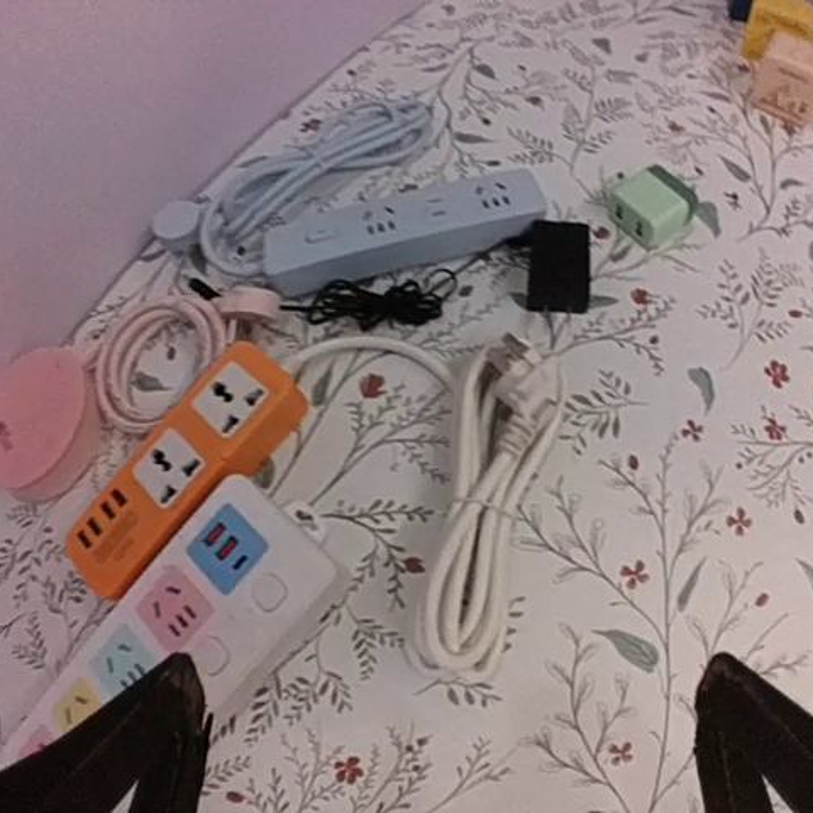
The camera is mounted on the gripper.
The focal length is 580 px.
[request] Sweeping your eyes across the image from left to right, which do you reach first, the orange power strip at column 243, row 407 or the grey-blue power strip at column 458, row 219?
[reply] The orange power strip
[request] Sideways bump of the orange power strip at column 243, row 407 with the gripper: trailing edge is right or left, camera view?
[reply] Right
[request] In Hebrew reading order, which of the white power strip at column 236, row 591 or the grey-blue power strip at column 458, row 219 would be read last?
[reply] The white power strip
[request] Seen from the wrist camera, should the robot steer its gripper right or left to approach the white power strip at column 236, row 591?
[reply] Left
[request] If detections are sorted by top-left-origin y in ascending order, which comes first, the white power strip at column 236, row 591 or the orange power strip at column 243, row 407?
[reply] The orange power strip
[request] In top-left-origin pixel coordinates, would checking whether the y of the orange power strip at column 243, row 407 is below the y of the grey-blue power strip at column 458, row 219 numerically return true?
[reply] No
